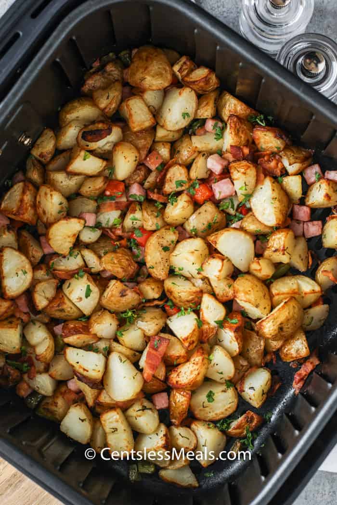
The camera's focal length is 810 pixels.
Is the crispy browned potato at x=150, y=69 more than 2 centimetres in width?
yes

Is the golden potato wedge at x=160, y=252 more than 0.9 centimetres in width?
yes

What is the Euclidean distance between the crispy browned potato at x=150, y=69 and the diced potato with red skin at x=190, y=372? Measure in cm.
21.0

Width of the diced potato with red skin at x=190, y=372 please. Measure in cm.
1.9

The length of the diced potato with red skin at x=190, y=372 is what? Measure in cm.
3.3

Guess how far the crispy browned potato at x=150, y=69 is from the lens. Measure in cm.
55.6

